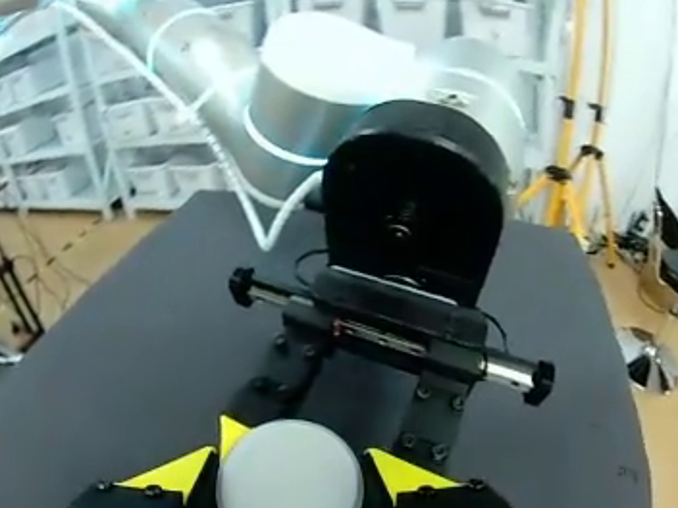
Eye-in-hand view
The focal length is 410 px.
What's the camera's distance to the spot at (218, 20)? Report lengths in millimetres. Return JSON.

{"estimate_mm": 378}

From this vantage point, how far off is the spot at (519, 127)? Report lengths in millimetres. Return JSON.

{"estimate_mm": 236}

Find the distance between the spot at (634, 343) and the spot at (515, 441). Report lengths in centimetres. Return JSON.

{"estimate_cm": 157.4}

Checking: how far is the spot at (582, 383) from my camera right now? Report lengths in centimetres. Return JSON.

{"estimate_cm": 34.1}

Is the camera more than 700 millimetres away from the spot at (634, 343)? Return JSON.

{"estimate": true}

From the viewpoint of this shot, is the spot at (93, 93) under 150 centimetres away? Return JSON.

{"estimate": false}

